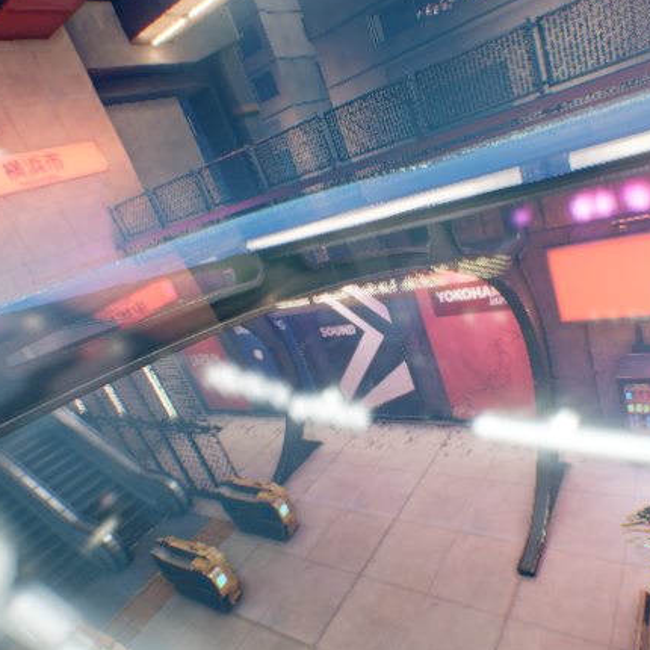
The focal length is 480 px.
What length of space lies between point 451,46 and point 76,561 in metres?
30.1

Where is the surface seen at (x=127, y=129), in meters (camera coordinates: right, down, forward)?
(-8.38, -8.45, 22.48)

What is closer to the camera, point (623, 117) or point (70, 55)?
point (623, 117)

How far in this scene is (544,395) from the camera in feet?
29.5

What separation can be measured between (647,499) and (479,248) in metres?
5.84

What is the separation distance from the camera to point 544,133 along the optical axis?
2.36 meters

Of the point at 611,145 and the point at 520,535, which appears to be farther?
the point at 520,535

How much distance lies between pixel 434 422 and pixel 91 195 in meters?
14.1

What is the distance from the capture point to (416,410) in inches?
520

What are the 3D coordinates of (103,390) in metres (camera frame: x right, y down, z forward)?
(-7.55, 2.34, 17.72)

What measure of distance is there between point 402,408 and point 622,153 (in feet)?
39.1

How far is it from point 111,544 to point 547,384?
10926 millimetres

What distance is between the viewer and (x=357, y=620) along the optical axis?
331 inches

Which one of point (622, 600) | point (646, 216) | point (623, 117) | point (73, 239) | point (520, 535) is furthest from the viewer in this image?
point (73, 239)

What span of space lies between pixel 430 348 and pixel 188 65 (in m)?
17.7

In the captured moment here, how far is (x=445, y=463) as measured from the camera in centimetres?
1140

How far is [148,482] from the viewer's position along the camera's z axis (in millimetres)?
14114

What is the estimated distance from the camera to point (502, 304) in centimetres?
1025

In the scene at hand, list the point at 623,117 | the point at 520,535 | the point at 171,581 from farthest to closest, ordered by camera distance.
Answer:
1. the point at 171,581
2. the point at 520,535
3. the point at 623,117

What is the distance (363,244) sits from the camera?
11877 mm

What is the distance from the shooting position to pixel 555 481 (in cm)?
917

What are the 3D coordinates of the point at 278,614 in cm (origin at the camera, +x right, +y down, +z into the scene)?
(-83, 558, 925)

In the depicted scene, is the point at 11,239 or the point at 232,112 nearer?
the point at 11,239
